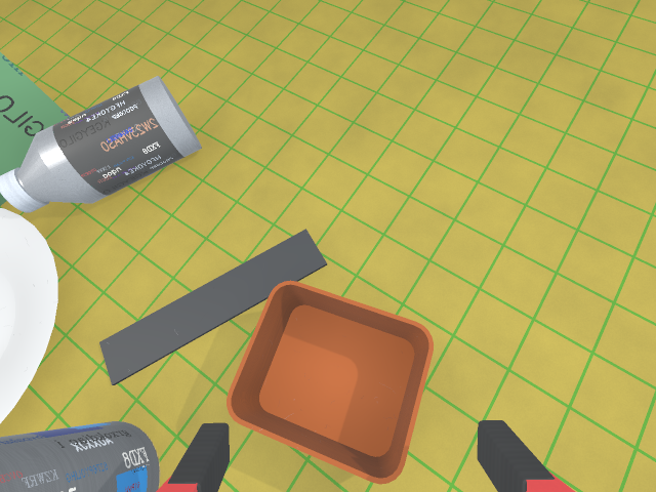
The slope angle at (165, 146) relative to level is 79°.
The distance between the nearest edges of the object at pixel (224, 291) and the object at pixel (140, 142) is 0.098 m.
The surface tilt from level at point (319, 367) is 0°.
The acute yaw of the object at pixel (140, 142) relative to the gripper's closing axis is 29°.
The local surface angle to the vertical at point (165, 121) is 41°.
